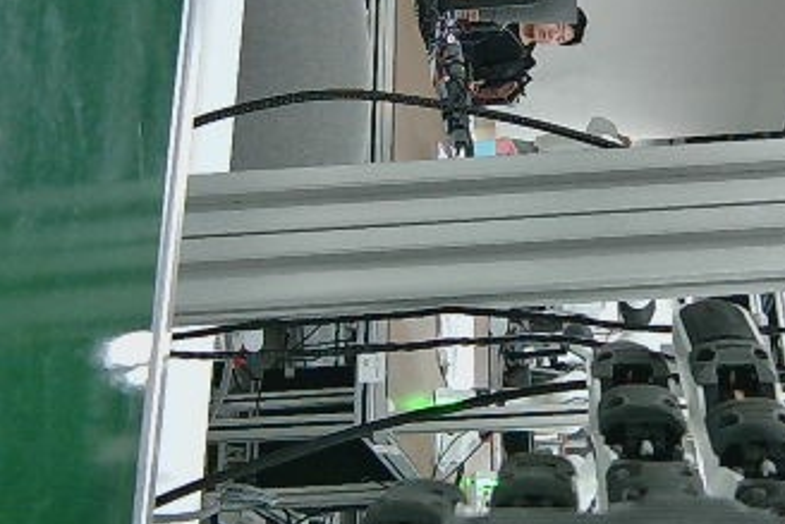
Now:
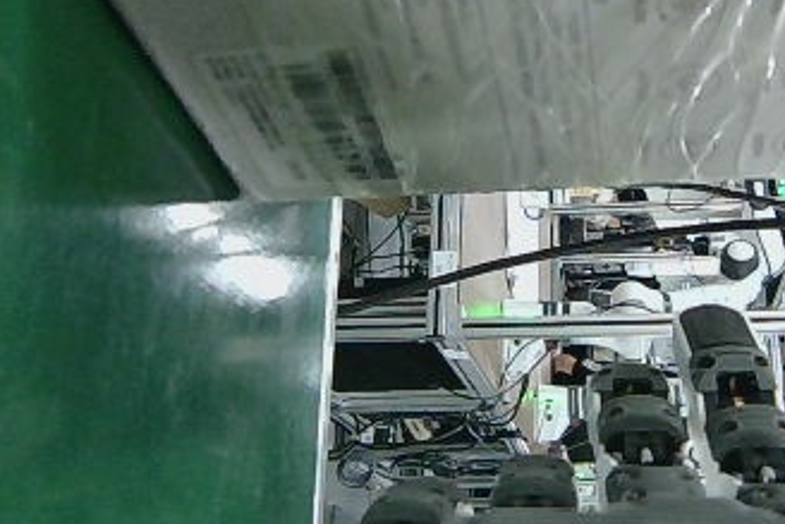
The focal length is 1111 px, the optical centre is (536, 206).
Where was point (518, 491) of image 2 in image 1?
on the gripper
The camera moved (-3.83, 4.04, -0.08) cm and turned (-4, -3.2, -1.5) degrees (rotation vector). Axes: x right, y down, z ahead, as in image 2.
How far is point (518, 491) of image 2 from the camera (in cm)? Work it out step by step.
Match in image 1: it moves with the camera, so can't triangulate
Depth by eye ≈ 18.9 cm
